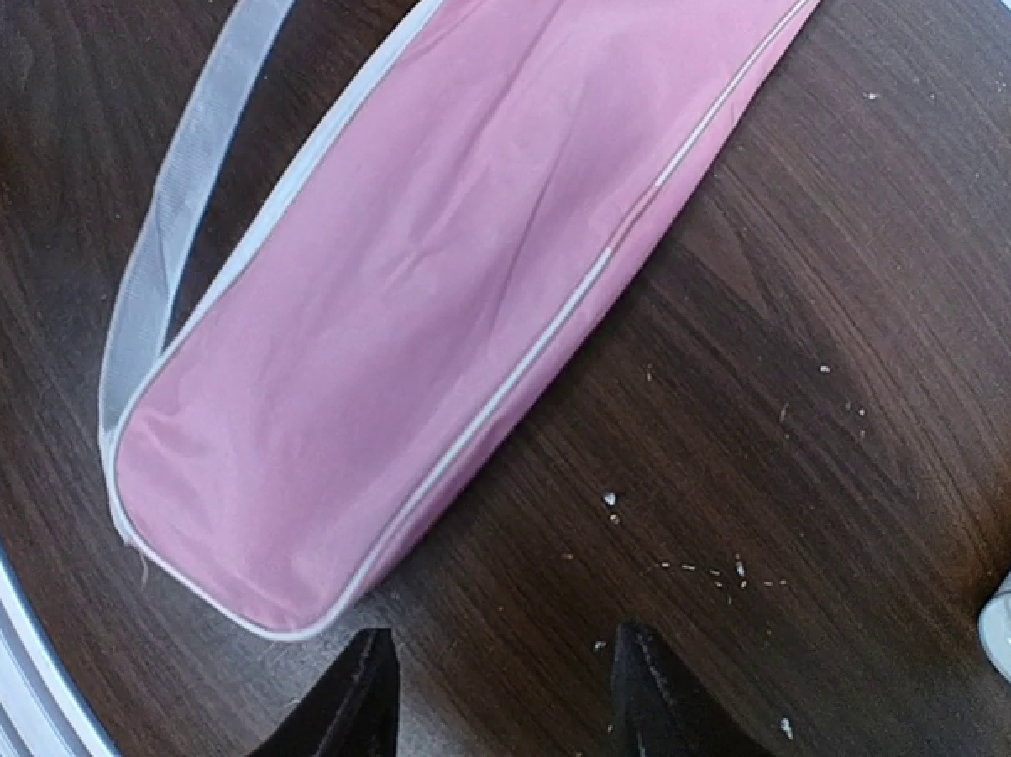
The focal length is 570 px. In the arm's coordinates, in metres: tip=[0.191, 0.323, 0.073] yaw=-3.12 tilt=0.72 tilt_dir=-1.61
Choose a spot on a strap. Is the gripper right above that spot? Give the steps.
Strap: at (183, 185)
Going straight down, the gripper lands at: (495, 608)
Error right in the image ≈ -0.113 m
Error up in the image ≈ 0.139 m
Image right, in the arm's axes = (cos(yaw), sin(yaw)) = (cos(-3.12), sin(-3.12)) = (-1.000, -0.022)
Image up, in the arm's axes = (-sin(yaw), cos(yaw)) = (0.022, -1.000)
Move = error right × image right + error up × image up = -0.113 × (-1.000, -0.022) + 0.139 × (0.022, -1.000) = (0.116, -0.137) m
New position = tip + move = (0.191, 0.323) + (0.116, -0.137) = (0.307, 0.186) m
Distance to move = √(0.116² + (-0.137)²) = 0.180 m
Lined up (within 0.02 m)? 0.180 ≥ 0.02, so no
